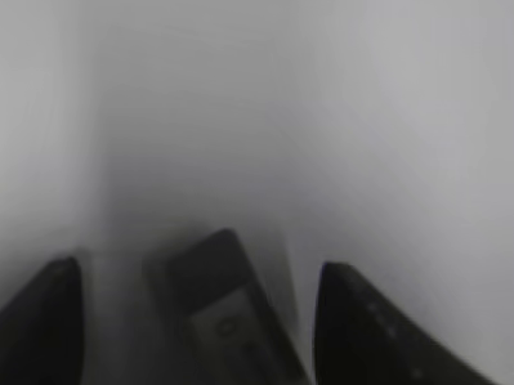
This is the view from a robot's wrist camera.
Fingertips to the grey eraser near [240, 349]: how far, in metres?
0.009 m

